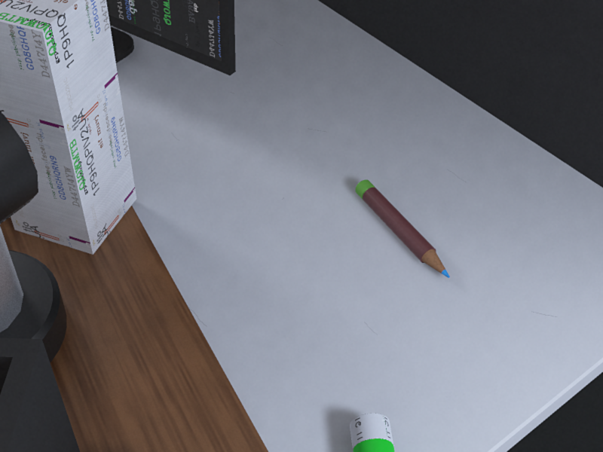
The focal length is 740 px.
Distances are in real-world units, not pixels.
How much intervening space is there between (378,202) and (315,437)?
221mm

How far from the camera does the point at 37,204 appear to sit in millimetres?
568

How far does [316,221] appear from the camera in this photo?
0.63 meters

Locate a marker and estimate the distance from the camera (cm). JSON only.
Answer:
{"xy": [399, 226], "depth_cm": 60.9}

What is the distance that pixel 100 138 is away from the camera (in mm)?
548

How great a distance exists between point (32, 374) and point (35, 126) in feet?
0.67

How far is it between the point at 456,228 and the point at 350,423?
22.2 centimetres

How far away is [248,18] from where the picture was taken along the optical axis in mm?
863

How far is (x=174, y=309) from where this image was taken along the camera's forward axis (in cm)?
55.3

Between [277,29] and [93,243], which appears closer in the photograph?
[93,243]

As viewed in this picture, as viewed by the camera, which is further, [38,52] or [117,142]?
[117,142]

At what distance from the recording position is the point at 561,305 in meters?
0.57

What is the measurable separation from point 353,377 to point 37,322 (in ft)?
0.72

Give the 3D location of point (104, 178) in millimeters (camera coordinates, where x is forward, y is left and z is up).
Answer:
(570, 152, 37)

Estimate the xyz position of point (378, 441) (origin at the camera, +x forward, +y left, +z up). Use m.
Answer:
(0.457, -0.047, -0.133)

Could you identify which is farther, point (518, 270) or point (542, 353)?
point (518, 270)

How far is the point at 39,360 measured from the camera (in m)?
0.38

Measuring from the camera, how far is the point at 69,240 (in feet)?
1.92
